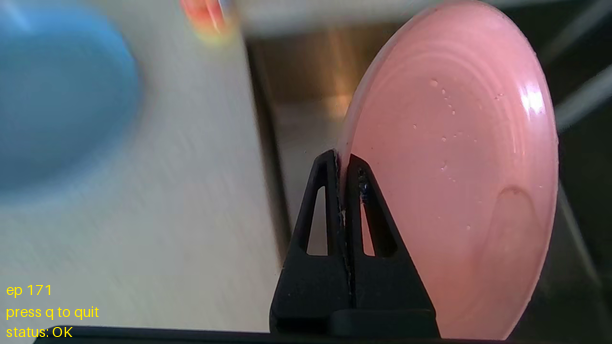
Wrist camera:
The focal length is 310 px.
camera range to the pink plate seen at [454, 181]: 19.0cm
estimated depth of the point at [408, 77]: 15.8cm
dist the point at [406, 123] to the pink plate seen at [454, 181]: 5.4cm
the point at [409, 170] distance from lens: 17.3cm
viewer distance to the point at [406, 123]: 16.6cm
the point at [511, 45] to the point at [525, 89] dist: 3.2cm
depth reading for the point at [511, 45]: 17.4cm
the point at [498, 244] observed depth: 20.0cm
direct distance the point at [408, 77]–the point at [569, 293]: 47.8cm
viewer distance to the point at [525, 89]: 19.0cm
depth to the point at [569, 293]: 44.0cm
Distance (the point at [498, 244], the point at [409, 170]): 8.6cm
